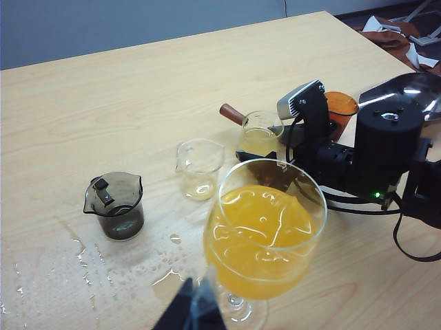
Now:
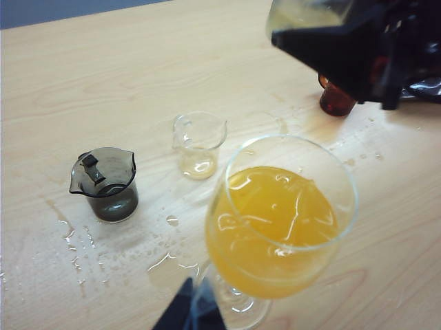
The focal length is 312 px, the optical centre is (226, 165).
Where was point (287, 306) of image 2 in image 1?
[282, 317]
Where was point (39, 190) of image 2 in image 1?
[54, 211]
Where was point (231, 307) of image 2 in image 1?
[231, 318]
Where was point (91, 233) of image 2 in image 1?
[101, 251]
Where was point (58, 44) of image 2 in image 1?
[71, 79]
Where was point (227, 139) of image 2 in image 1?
[225, 164]
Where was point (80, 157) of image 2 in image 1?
[93, 180]
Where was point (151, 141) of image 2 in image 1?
[156, 166]
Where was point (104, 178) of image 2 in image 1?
[113, 200]
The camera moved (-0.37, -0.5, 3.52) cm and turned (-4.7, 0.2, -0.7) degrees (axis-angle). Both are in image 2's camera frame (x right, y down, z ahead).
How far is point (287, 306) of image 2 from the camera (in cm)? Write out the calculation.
Match in image 1: (282, 317)
Lens distortion: small
Without the rotation = (282, 317) rotated by (4.7, -0.2, 0.7) degrees = (277, 287)
Parallax in y = 287 - 306 = -19 px
Pixels from centre = 287 - 165 = 122 px
Depth = (focal length * move down - pixels from centre * move ahead) / parallax = (312 * (-0.5) - 122 * 3.52) / (-19) = (-156 - 429.44) / (-19) = -585.44 / (-19) = 30.8 cm
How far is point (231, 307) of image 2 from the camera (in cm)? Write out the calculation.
Match in image 1: (231, 318)
Lens distortion: small
Without the rotation = (231, 318) rotated by (4.7, -0.2, 0.7) degrees = (228, 287)
Parallax in y = 287 - 307 = -20 px
Pixels from centre = 287 - 165 = 122 px
Depth = (focal length * move down - pixels from centre * move ahead) / parallax = (312 * (-0.5) - 122 * 3.52) / (-20) = (-156 - 429.44) / (-20) = -585.44 / (-20) = 29.3 cm
